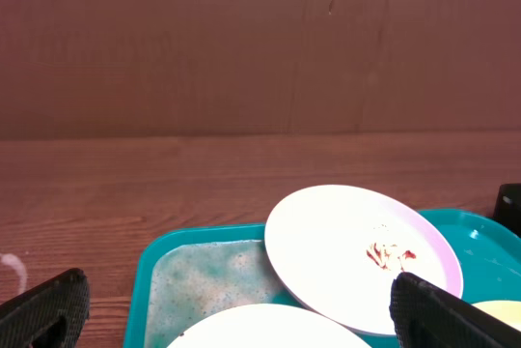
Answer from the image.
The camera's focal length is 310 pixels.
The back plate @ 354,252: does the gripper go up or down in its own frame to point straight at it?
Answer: down
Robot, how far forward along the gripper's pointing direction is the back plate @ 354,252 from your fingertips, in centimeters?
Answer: approx. 19.3 cm
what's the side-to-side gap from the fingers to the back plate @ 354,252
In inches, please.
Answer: right 4.8 in
